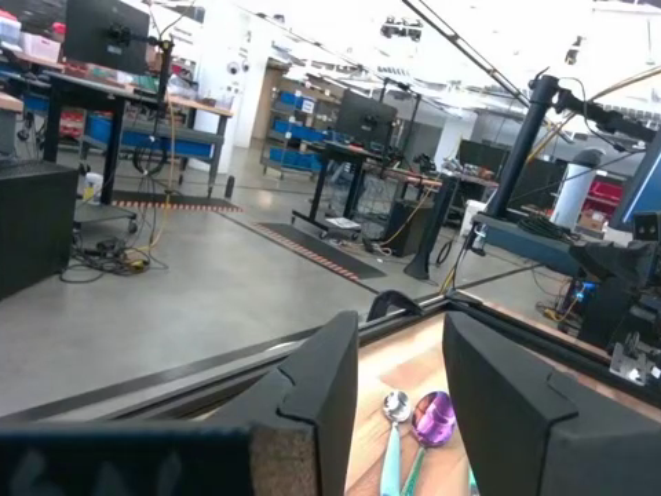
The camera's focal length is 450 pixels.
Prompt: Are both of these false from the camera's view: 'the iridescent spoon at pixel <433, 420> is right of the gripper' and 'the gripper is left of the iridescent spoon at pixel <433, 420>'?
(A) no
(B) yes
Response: A

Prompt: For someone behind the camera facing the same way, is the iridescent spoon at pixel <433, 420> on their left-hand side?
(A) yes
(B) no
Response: B

